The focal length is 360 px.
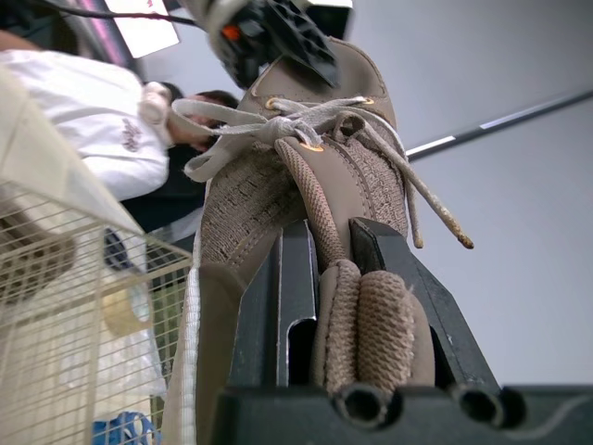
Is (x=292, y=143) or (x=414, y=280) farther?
(x=292, y=143)

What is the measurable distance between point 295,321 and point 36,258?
34.7 centimetres

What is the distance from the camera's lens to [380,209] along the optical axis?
0.113 meters

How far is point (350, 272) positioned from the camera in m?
0.070

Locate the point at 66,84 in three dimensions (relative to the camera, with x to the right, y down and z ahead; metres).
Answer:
(-0.583, -0.343, 0.895)

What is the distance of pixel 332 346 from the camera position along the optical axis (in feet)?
0.199

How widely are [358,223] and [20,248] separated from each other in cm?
32.6

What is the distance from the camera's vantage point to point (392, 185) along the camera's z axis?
0.125 meters

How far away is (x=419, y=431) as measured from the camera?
0.046 metres

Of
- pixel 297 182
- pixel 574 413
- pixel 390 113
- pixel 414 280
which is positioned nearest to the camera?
pixel 574 413

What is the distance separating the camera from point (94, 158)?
0.916 m

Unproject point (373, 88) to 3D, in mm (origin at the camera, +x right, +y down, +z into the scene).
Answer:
(37, -65, 175)

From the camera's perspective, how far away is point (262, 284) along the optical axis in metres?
0.071

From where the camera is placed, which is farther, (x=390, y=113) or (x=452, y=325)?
(x=390, y=113)

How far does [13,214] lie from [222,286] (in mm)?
321

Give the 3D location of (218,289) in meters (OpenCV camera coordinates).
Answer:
(-0.023, 0.020, 0.102)

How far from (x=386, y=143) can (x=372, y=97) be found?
4.4 centimetres

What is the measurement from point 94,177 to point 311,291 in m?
0.785

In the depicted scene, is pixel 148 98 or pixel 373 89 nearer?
pixel 373 89

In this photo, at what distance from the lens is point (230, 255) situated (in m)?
0.109

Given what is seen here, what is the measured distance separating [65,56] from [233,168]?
1071mm

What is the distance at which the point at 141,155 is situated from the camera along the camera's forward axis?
97.6cm

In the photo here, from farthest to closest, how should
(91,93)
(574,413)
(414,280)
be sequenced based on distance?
(91,93) > (414,280) > (574,413)
